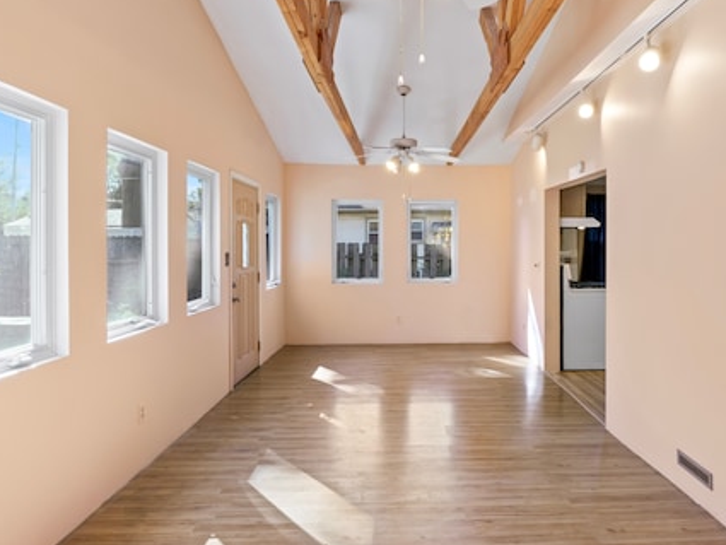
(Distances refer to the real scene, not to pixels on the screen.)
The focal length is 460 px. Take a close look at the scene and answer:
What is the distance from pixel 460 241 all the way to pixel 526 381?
2.50 meters

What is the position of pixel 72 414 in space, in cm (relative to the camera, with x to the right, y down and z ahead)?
(-142, 69, 253)

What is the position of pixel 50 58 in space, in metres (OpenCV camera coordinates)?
(-1.44, -1.01, 2.27)

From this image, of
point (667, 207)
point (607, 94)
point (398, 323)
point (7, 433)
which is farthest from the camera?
point (398, 323)

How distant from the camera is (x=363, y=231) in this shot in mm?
6948

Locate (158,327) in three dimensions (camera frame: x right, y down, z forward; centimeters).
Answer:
(-138, 36, 339)

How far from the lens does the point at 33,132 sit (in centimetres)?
237

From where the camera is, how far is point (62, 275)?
2.47m

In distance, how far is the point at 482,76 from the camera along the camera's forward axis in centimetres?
484

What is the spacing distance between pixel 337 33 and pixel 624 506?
4248mm

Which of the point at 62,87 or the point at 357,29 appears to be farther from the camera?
the point at 357,29

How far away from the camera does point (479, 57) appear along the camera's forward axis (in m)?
4.59

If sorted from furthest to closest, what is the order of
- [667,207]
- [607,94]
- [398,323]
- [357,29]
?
[398,323] > [357,29] > [607,94] > [667,207]

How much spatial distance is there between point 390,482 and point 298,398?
5.90 feet

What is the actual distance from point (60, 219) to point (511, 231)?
550 cm

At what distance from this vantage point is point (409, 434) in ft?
11.8

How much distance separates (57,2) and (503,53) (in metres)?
2.82

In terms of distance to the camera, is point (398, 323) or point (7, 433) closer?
point (7, 433)

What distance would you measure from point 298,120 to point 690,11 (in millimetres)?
4240

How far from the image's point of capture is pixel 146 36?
9.97 feet

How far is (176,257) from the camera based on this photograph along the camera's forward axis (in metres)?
3.65

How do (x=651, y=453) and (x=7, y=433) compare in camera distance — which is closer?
(x=7, y=433)

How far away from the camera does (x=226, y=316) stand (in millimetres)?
4687
